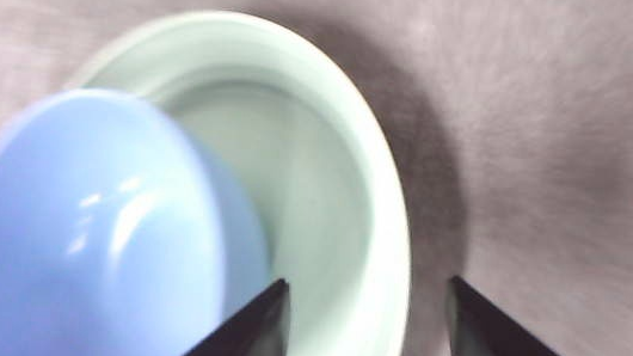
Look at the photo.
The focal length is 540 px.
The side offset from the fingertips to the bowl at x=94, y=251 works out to 11.6 centimetres left.
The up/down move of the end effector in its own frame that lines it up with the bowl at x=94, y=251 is 4.5 centimetres down.
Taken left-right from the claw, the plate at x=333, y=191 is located 1.3 centimetres left.
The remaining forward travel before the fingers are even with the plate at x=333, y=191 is 7.8 centimetres.
